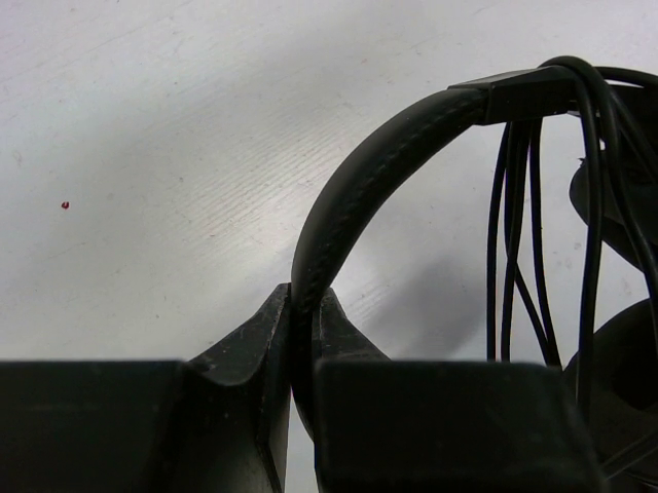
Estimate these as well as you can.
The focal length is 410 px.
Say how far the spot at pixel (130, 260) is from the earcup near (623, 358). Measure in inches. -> About 9.6 in.
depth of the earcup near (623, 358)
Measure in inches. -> The earcup near (623, 358) sits about 6.0 in away.
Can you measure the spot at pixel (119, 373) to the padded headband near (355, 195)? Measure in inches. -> Around 3.2 in, point to point.
